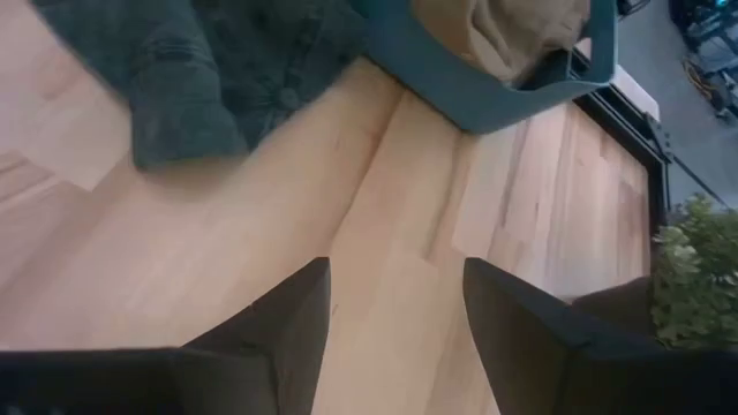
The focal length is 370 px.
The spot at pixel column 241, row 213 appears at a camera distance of 24.0 cm.
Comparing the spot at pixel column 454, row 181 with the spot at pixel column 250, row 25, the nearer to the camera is the spot at pixel column 250, row 25.
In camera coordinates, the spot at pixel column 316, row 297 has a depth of 8.4 cm.
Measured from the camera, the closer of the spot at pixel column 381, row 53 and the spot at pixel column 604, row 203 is the spot at pixel column 381, row 53.
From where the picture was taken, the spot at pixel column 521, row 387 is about 7.6 cm away.
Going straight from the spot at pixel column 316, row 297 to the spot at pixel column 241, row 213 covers 17.1 cm.
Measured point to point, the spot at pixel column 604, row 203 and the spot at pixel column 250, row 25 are 43.7 cm apart.
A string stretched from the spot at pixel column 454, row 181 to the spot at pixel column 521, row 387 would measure 27.7 cm.
